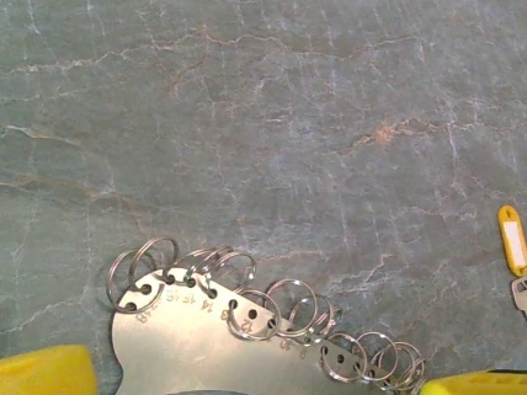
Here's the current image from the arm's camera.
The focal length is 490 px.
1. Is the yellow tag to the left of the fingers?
no
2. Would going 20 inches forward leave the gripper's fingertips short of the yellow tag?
no
